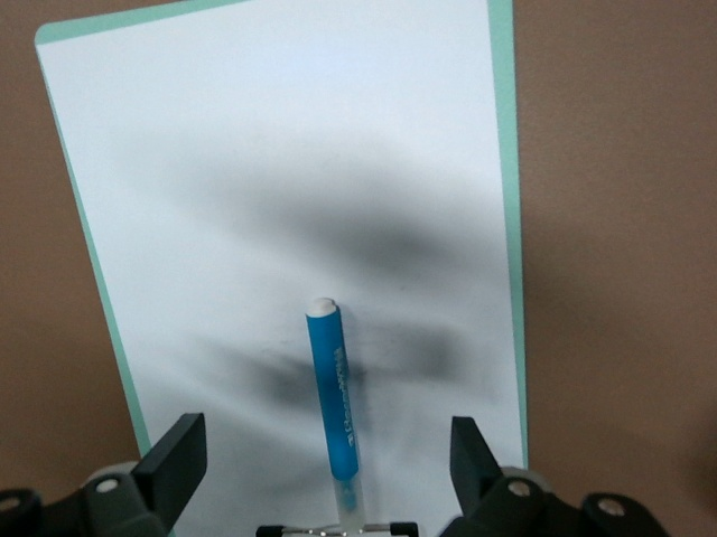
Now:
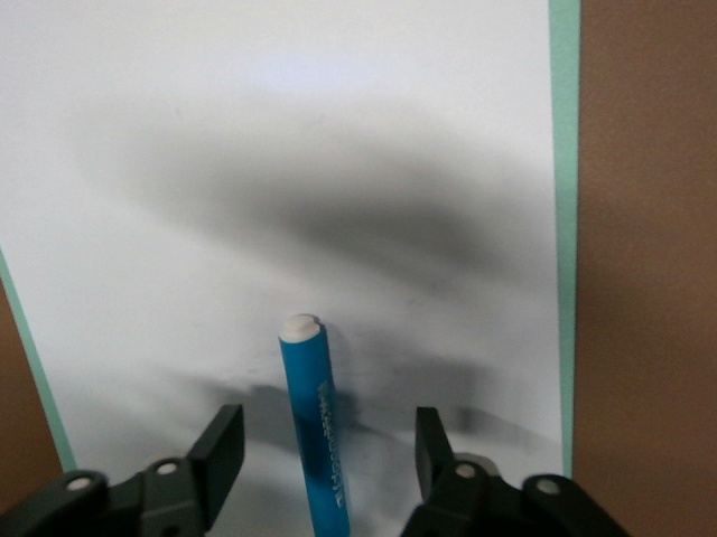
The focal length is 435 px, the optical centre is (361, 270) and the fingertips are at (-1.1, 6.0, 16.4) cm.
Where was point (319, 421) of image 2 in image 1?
[335, 377]
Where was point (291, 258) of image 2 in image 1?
[313, 256]
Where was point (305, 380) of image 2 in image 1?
[325, 347]
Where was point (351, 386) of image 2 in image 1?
[359, 352]
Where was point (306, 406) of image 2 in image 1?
[325, 367]
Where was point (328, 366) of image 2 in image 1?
[342, 337]
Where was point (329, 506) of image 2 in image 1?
[343, 446]
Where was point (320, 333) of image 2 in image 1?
[336, 312]
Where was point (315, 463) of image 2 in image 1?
[332, 410]
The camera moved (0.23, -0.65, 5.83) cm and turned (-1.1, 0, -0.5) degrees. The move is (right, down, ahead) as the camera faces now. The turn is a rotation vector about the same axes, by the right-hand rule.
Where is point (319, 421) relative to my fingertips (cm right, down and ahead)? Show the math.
Match in image 1: (335, 377)
Lens distortion: small
Without the rotation = (335, 377) rotated by (1.1, 0, 0.5) degrees = (334, 368)
Parallax in y = 368 - 421 = -53 px
Pixels from centre = 368 - 270 = 98 px
Depth = (focal length * move down - pixels from centre * move ahead) / parallax = (435 * (-0.65) - 98 * 5.83) / (-53) = (-282.75 - 571.34) / (-53) = -854.09 / (-53) = 16.1 cm
Right of the camera = (x - centre x) * depth / focal length = (319 - 361) * 16.1 / 435 = -1.6 cm
Down from the camera = (y - centre y) * depth / focal length = (421 - 270) * 16.1 / 435 = 5.6 cm
Offset = (right, down, depth) - fingertips = (-1.6, 5.6, 16.1) - (-1.1, 6.0, 16.4) = (-0.5, -0.4, -0.3) cm
Would closing now pinch that exact spot? yes
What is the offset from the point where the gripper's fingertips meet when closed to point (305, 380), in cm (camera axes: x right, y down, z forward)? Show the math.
Match in image 1: (325, 347)
Lens distortion: small
Without the rotation = (325, 347) rotated by (1.1, 0, 0.5) degrees = (324, 338)
Parallax in y = 338 - 380 = -42 px
Pixels from centre = 338 - 270 = 68 px
Depth = (focal length * move down - pixels from centre * move ahead) / parallax = (435 * (-0.65) - 68 * 5.83) / (-42) = (-282.75 - 396.44) / (-42) = -679.19 / (-42) = 16.2 cm
Right of the camera = (x - centre x) * depth / focal length = (305 - 361) * 16.2 / 435 = -2.1 cm
Down from the camera = (y - centre y) * depth / focal length = (380 - 270) * 16.2 / 435 = 4.1 cm
Offset = (right, down, depth) - fingertips = (-2.1, 4.1, 16.2) - (-1.1, 6.0, 16.4) = (-1.0, -1.9, -0.2) cm
Would closing now pinch that exact spot? no
